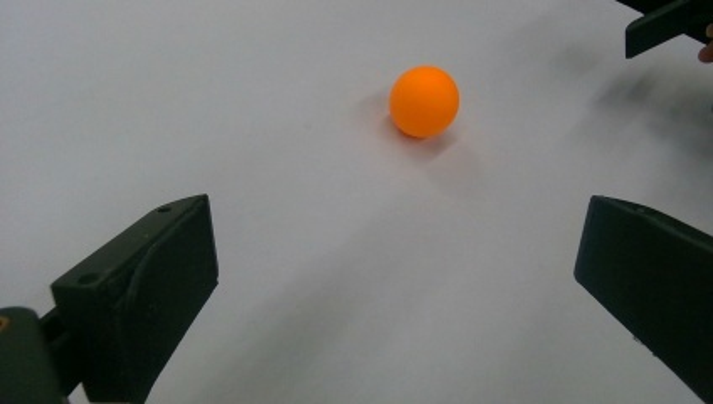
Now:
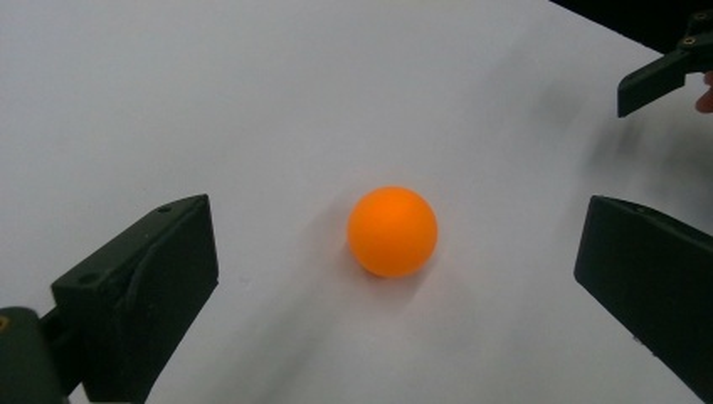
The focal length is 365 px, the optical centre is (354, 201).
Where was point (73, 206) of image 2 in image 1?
[189, 71]
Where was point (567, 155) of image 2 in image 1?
[577, 93]
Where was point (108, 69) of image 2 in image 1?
out of view
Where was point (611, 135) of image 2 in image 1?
[619, 84]
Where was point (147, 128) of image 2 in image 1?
[240, 32]
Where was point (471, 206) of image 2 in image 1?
[489, 114]
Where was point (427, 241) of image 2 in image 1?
[451, 107]
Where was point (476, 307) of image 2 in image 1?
[485, 175]
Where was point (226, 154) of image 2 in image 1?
[298, 54]
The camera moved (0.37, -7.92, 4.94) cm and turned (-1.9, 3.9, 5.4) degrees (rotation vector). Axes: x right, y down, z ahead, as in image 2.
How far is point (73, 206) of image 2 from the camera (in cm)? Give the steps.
Match in image 1: (189, 71)
Lens distortion: small
Corrected for the turn = (189, 71) rotated by (1.9, -3.9, -5.4) degrees = (143, 70)
Parallax in y = 70 - 206 = -136 px
Pixels from centre = 70 - 201 = -131 px
Depth = (focal length × move down - pixels from centre × move ahead) / parallax = (365 × (-7.92) - (-131) × 4.94) / (-136) = (-2890.8 - (-647.14)) / (-136) = -2243.66 / (-136) = 16.5 cm
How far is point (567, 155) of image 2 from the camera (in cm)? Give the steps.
Match in image 1: (577, 93)
Lens distortion: small
Corrected for the turn = (577, 93) rotated by (1.9, -3.9, -5.4) degrees = (535, 65)
Parallax in y = 65 - 155 = -90 px
Pixels from centre = 65 - 201 = -136 px
Depth = (focal length × move down - pixels from centre × move ahead) / parallax = (365 × (-7.92) - (-136) × 4.94) / (-90) = (-2890.8 - (-671.84)) / (-90) = -2218.96 / (-90) = 24.7 cm
